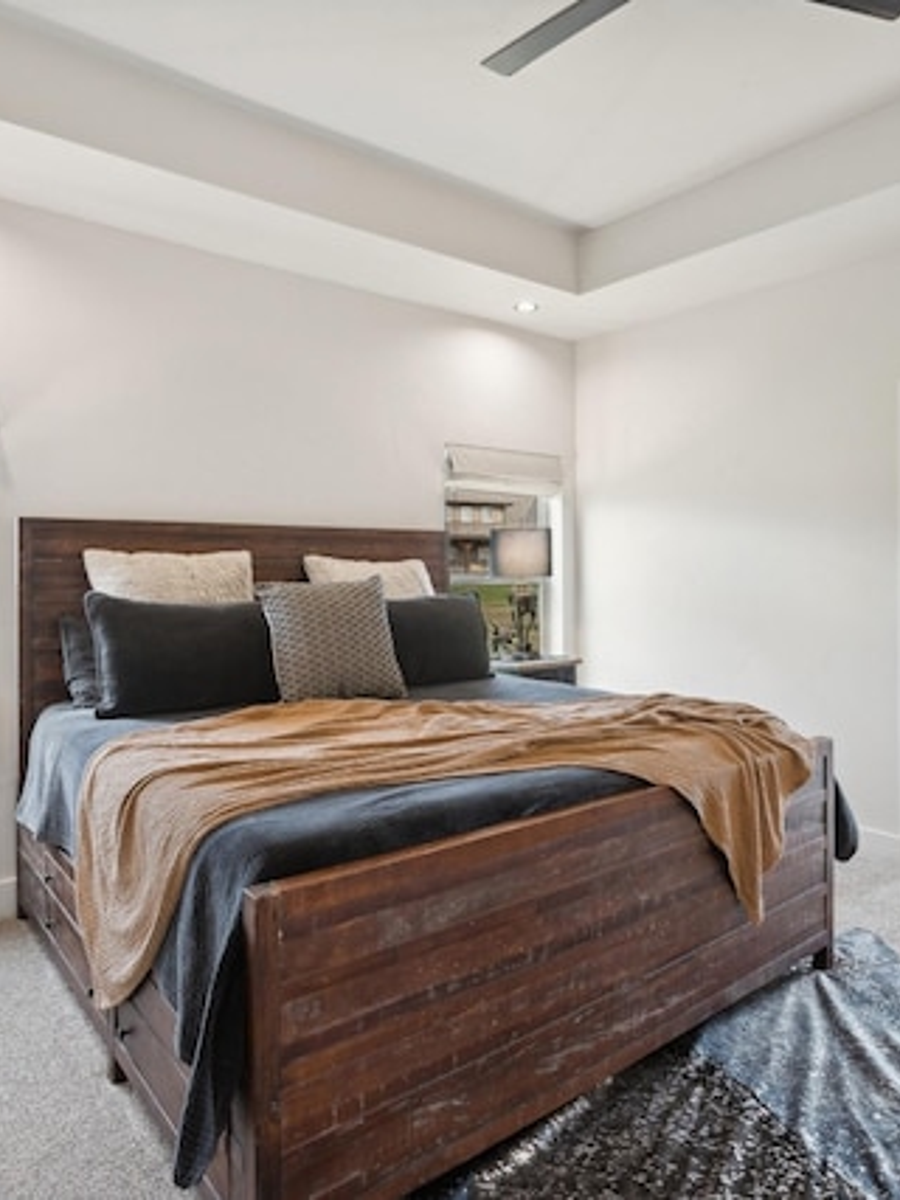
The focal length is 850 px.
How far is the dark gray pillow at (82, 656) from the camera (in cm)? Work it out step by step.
Opposite edges: (71, 615), (85, 707)
Physical size ≈ 33.9 cm
Size in pixels = √((85 − 71)² + (707 − 615)²) = 93 px
Distance = focal length × physical size ÷ size in pixels = 850 × 33.9 ÷ 93 = 309.8 cm
